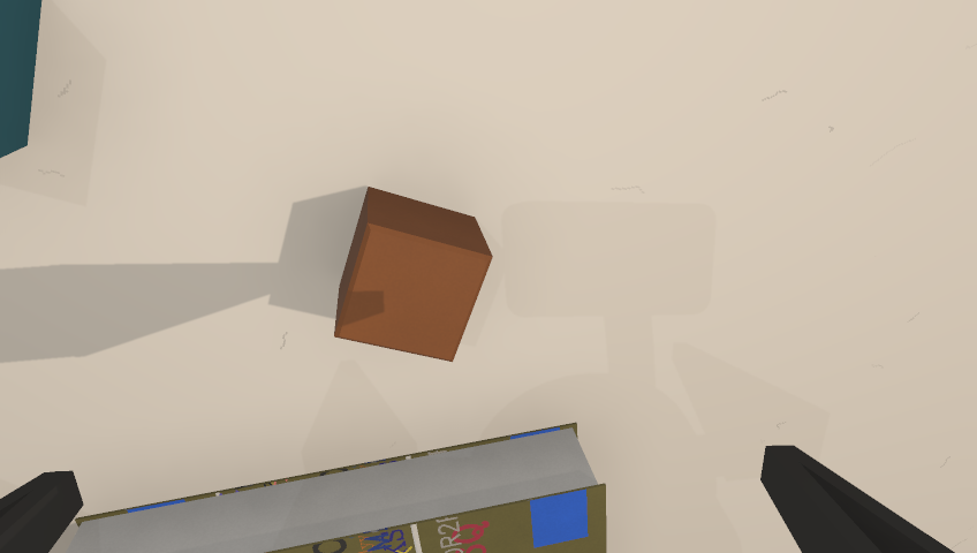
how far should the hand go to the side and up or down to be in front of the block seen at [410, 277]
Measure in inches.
It needs 0.4 inches left and 0.1 inches up.
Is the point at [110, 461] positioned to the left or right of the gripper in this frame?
Left!
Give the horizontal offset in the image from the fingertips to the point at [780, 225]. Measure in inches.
My estimate is 4.7 inches right.
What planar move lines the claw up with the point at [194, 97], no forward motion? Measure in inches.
You'd go 2.8 inches left and 1.9 inches up.
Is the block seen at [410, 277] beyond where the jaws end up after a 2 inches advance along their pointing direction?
Yes
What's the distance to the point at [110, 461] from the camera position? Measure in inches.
Maybe 8.6 inches.
